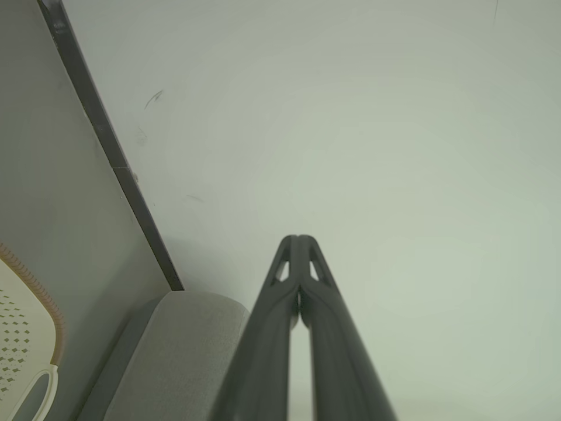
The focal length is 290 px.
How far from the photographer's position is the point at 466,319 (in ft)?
1.84

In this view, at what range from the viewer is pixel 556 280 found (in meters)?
0.47

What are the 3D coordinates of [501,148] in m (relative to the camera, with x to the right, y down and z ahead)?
(0.308, -0.087, 0.367)

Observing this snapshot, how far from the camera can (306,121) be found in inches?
16.51

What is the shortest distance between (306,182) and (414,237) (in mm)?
213

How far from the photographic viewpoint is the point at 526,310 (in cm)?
51.8

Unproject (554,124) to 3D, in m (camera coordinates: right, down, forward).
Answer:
(0.375, -0.120, 0.349)

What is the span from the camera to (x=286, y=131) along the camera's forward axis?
434 millimetres

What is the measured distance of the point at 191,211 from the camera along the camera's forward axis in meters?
0.56

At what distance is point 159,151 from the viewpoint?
50.9cm

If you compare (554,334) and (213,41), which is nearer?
(213,41)

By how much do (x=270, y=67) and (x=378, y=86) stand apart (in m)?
0.15

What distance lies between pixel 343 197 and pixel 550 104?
0.31m

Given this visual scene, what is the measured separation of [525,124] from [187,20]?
1.563ft

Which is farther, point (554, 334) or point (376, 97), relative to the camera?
point (554, 334)

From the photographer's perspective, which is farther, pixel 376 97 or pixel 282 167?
pixel 282 167

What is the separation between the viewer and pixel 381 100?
377 millimetres

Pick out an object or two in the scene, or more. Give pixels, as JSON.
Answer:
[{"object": "seat", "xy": [185, 345]}]
